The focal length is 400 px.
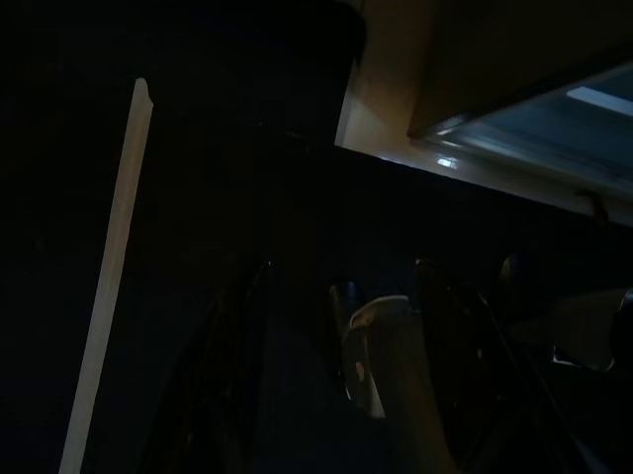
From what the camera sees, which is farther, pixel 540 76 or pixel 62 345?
pixel 62 345

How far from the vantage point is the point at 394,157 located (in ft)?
2.195

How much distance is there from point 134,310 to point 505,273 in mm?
621

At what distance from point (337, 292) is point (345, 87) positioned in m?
0.336

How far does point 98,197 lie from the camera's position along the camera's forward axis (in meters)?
0.614

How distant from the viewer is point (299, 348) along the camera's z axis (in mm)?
654

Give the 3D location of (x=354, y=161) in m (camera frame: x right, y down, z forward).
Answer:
(0.056, -0.121, 0.661)

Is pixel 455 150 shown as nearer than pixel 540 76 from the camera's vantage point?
No

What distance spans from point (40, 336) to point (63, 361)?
2.07 inches

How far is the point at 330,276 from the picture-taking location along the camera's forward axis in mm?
660

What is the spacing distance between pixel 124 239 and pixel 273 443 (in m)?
0.407

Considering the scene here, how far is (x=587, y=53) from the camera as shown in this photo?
0.269 metres

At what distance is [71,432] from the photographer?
612 millimetres

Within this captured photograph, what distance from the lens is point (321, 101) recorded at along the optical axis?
25.59 inches

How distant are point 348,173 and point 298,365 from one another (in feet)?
1.070

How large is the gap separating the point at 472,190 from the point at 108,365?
2.153ft

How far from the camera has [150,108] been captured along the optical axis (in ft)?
2.029

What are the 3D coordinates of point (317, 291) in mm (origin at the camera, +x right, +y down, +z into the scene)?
(-4, 93, 657)

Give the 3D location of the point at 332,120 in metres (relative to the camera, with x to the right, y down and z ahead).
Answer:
(0.020, -0.185, 0.653)

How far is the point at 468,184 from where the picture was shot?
0.687 meters
